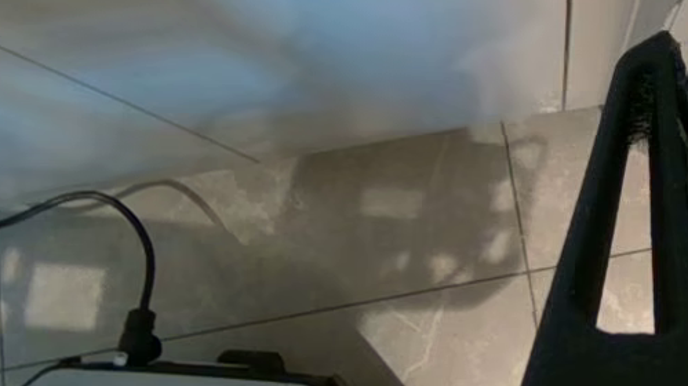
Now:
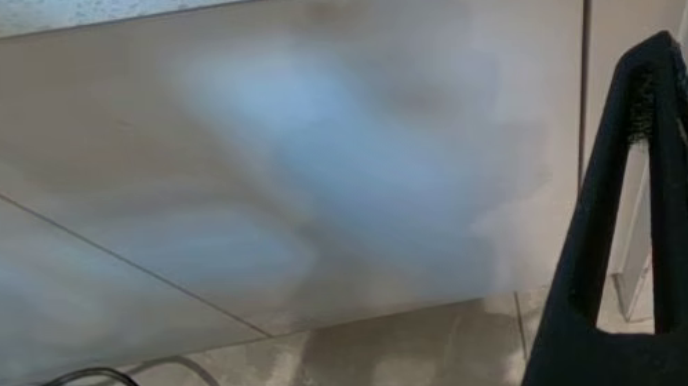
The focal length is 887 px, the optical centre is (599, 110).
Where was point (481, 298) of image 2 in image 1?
[468, 127]
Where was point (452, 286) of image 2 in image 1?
[438, 115]
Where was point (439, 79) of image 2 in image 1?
out of view
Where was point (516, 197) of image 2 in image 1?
[501, 31]
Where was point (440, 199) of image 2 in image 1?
[422, 32]
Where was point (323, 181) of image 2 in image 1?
[298, 13]
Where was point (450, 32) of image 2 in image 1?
out of view
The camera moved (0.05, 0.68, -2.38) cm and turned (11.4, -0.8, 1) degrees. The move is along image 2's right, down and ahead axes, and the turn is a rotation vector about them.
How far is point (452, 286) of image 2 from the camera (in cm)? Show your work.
Match in image 1: (438, 115)
Lens distortion: small
With the camera's turn undone = (438, 115) rotated by (-11.4, 0.8, -1) degrees = (449, 297)
Disparity in y = 297 - 286 = 11 px
Pixels from centre = 297 - 110 = 187 px
Depth = (focal length · move down - pixels from centre · move ahead) / disparity = (887 · 0.68 - 187 · (-2.38)) / 11 = (603.16 - (-445.06)) / 11 = 1048.22 / 11 = 95.3 cm
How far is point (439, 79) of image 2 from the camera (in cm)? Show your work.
Match in image 1: out of view, so can't triangulate
Depth ≈ 46.4 cm
